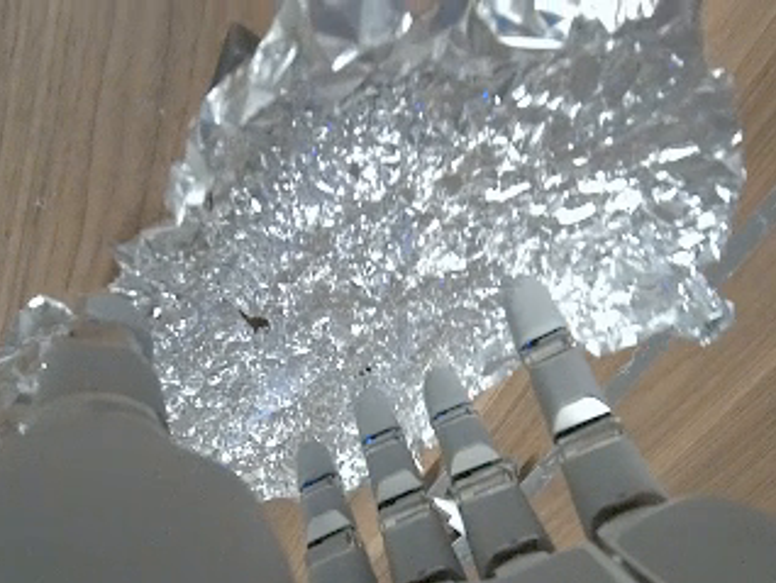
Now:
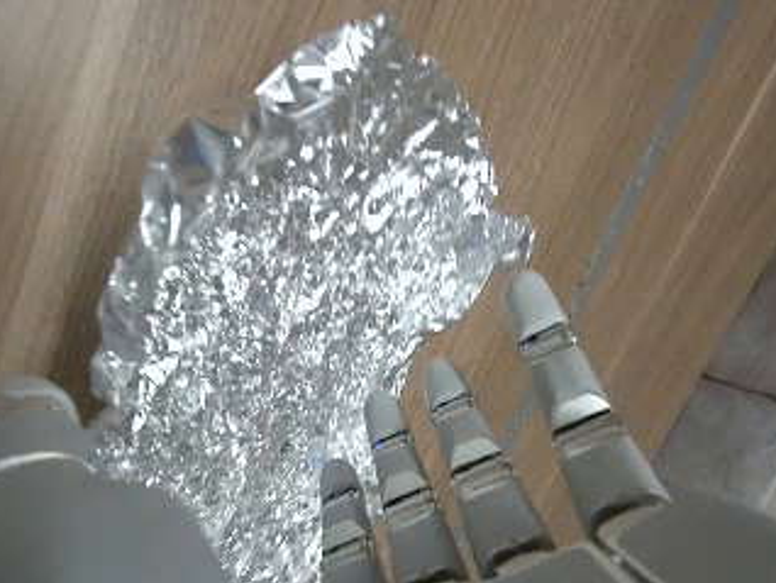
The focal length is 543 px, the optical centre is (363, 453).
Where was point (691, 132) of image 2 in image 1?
out of view
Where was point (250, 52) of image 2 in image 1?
out of view
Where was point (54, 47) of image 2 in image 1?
out of view
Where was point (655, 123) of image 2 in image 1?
out of view
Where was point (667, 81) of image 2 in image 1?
out of view
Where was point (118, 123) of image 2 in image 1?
out of view
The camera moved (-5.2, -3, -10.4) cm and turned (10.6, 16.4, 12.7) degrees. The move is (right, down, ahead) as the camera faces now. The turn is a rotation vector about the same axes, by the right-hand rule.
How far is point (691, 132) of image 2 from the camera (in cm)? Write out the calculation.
In image 1: out of view, so can't triangulate
Estimated depth ≈ 42.9 cm
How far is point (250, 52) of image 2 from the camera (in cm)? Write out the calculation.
In image 1: out of view, so can't triangulate
Estimated depth ≈ 23.9 cm
